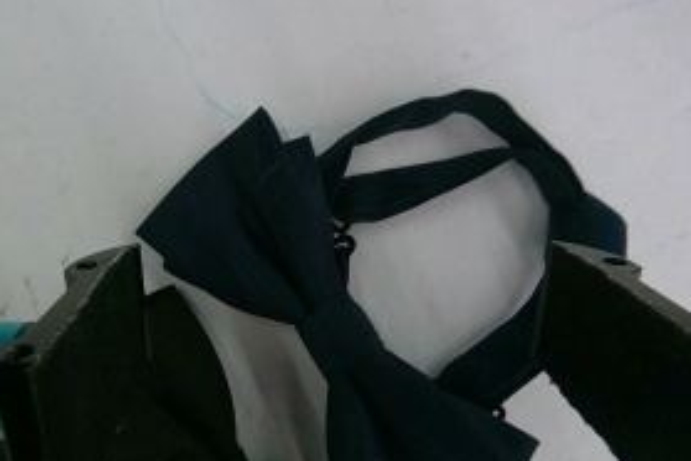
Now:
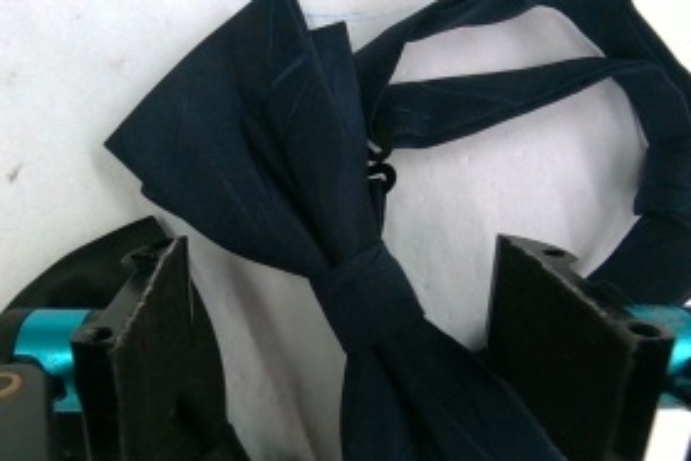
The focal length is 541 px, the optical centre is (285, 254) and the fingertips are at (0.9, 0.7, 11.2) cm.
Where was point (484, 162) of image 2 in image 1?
[426, 230]
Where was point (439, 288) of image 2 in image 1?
[401, 329]
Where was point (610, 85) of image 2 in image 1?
[516, 167]
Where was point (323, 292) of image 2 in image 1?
[305, 333]
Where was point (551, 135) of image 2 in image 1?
[475, 206]
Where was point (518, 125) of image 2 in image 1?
[448, 200]
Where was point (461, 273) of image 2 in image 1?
[417, 317]
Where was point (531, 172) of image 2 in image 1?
[463, 235]
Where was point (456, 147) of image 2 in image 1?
[402, 220]
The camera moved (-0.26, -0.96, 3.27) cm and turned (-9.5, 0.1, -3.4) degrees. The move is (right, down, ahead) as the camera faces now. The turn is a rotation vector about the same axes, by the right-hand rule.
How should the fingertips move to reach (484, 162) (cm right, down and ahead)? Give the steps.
Same point in image 1: (426, 230)
Lens distortion: small
With the camera's turn undone = (426, 230) rotated by (9.5, -0.1, 3.4) degrees = (432, 147)
Disparity in x = 432 - 484 = -52 px
Pixels from centre = 432 - 285 = 147 px
Depth = (focal length × move right - pixels from centre × move ahead) / disparity = (541 × (-0.26) - 147 × 3.27) / (-52) = (-140.66 - 480.69) / (-52) = -621.35 / (-52) = 11.9 cm
Right of the camera = (x - centre x) × depth / focal length = (484 - 285) × 11.9 / 541 = 4.4 cm
Down from the camera = (y - centre y) × depth / focal length = (162 - 254) × 11.9 / 541 = -2.0 cm
Offset = (right, down, depth) - fingertips = (4.4, -2.0, 11.9) - (0.9, 0.7, 11.2) = (3.5, -2.7, 0.7) cm
Between the fingers? no
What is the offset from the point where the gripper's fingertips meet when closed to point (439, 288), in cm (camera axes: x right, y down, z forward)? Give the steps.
Same point in image 1: (401, 329)
Lens distortion: small
With the camera's turn undone = (401, 329) rotated by (9.5, -0.1, 3.4) degrees = (397, 245)
Disparity in y = 245 - 288 = -43 px
Pixels from centre = 245 - 254 = -9 px
Depth = (focal length × move down - pixels from centre × move ahead) / disparity = (541 × (-0.96) - (-9) × 3.27) / (-43) = (-519.36 - (-29.43)) / (-43) = -489.93 / (-43) = 11.4 cm
Right of the camera = (x - centre x) × depth / focal length = (439 - 285) × 11.4 / 541 = 3.2 cm
Down from the camera = (y - centre y) × depth / focal length = (288 - 254) × 11.4 / 541 = 0.7 cm
Offset = (right, down, depth) - fingertips = (3.2, 0.7, 11.4) - (0.9, 0.7, 11.2) = (2.3, 0.0, 0.2) cm
Between the fingers? maybe
